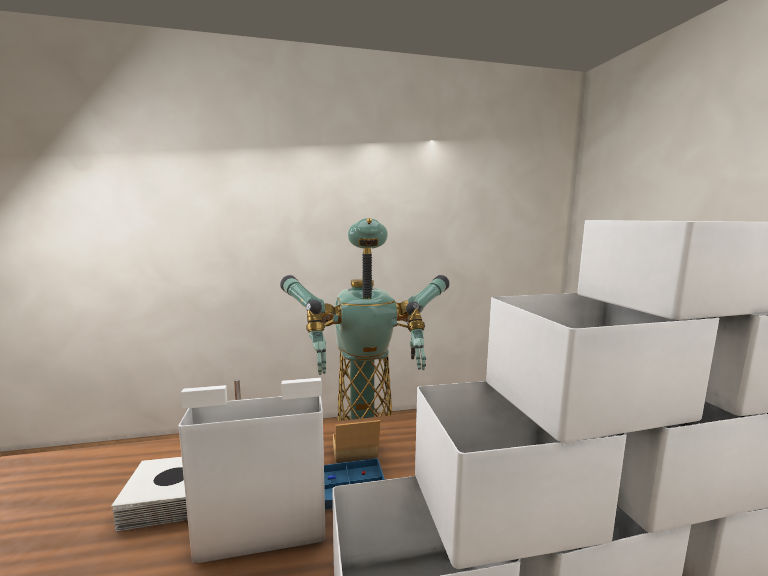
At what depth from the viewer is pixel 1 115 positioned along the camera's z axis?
2141 millimetres

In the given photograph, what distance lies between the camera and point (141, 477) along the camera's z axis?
103.1 cm

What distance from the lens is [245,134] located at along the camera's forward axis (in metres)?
2.425

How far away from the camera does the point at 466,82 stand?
266.7 cm

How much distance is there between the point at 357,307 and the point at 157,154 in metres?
1.733

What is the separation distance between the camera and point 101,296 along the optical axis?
241.5cm

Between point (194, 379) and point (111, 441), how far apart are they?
26.50 inches

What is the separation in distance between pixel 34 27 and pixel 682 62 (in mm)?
3629

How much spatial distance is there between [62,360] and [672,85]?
4.092m

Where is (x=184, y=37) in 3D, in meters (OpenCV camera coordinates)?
(-1.192, -1.496, 2.260)

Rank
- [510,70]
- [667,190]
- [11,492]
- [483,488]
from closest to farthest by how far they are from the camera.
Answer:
1. [483,488]
2. [11,492]
3. [667,190]
4. [510,70]

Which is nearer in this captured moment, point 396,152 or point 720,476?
point 720,476

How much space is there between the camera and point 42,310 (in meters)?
2.358

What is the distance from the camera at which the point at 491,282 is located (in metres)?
2.991

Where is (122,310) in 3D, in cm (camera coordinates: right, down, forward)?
(-169.7, 14.6, 245.6)

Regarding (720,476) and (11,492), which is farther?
(11,492)

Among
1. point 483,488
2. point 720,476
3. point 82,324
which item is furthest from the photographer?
point 82,324

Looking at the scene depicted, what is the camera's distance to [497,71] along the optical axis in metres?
2.700

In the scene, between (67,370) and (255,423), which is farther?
(67,370)

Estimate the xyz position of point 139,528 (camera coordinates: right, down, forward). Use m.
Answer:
(-0.613, 0.603, 0.949)

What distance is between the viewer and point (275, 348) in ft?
8.910

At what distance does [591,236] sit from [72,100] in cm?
282.6

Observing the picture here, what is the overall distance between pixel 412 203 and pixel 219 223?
1325 mm
